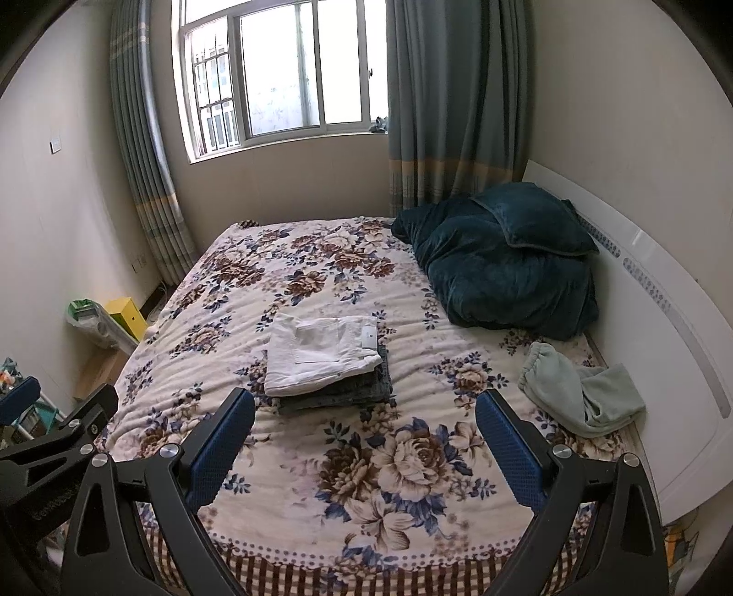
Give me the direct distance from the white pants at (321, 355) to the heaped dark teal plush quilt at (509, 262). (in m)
0.679
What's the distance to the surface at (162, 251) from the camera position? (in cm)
181.7
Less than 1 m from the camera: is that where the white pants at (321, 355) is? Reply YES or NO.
YES
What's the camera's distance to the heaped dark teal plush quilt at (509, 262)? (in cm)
85.6
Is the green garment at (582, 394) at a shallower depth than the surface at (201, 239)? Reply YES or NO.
YES
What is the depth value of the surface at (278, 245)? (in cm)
139.1
